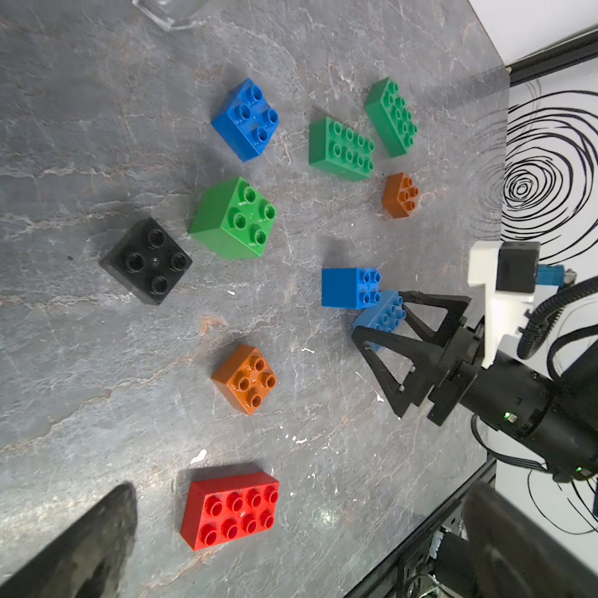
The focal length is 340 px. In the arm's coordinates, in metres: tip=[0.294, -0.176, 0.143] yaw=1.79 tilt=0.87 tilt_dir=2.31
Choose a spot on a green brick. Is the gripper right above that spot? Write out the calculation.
Green brick: pixel (232, 223)
Going straight down, the gripper lands at: (123, 388)
Offset right in the picture ≈ 0.046 m
Offset up in the picture ≈ 0.085 m
Picture right, in the arm's axes = (cos(yaw), sin(yaw)) = (cos(1.79), sin(1.79)) = (-0.217, 0.976)
Picture up, in the arm's axes = (-sin(yaw), cos(yaw)) = (-0.976, -0.217)
Move = offset right · picture right + offset up · picture up = 0.046 · (-0.217, 0.976) + 0.085 · (-0.976, -0.217) = (-0.093, 0.026) m
Goal = tip + move = (0.294, -0.176) + (-0.093, 0.026) = (0.201, -0.150) m
Distance to move = √((-0.093)² + 0.026²) = 0.097 m
Lined up (within 0.02 m)? 0.097 ≥ 0.02, so no
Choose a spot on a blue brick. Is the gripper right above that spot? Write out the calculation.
Blue brick: pixel (246, 122)
Going straight down, the gripper lands at: (123, 388)
Offset right in the picture ≈ 0.072 m
Offset up in the picture ≈ 0.149 m
Picture right, in the arm's axes = (cos(yaw), sin(yaw)) = (cos(1.79), sin(1.79)) = (-0.217, 0.976)
Picture up, in the arm's axes = (-sin(yaw), cos(yaw)) = (-0.976, -0.217)
Move = offset right · picture right + offset up · picture up = 0.072 · (-0.217, 0.976) + 0.149 · (-0.976, -0.217) = (-0.161, 0.038) m
Goal = tip + move = (0.294, -0.176) + (-0.161, 0.038) = (0.133, -0.138) m
Distance to move = √((-0.161)² + 0.038²) = 0.165 m
Lined up (within 0.02 m)? 0.165 ≥ 0.02, so no
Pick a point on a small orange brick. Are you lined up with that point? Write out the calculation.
Small orange brick: pixel (246, 379)
Going straight down, the gripper lands at: (123, 388)
Offset right in the picture ≈ 0.067 m
Offset up in the picture ≈ -0.005 m (measured parallel to the ground, though from here the point appears above the landing spot)
Picture right, in the arm's axes = (cos(yaw), sin(yaw)) = (cos(1.79), sin(1.79)) = (-0.217, 0.976)
Picture up, in the arm's axes = (-sin(yaw), cos(yaw)) = (-0.976, -0.217)
Move = offset right · picture right + offset up · picture up = 0.067 · (-0.217, 0.976) + (-0.005) · (-0.976, -0.217) = (-0.010, 0.066) m
Goal = tip + move = (0.294, -0.176) + (-0.010, 0.066) = (0.284, -0.110) m
Distance to move = √((-0.010)² + 0.066²) = 0.067 m
Lined up (within 0.02 m)? 0.067 ≥ 0.02, so no
